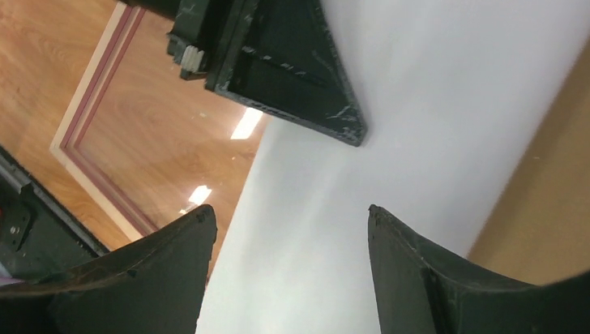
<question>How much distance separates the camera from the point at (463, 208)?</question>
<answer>0.193m from the camera.</answer>
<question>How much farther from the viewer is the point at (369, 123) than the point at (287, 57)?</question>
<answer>By about 0.026m.</answer>
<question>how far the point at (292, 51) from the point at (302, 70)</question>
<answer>About 0.010m.</answer>
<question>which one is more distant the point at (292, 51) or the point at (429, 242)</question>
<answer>The point at (292, 51) sits farther back.</answer>
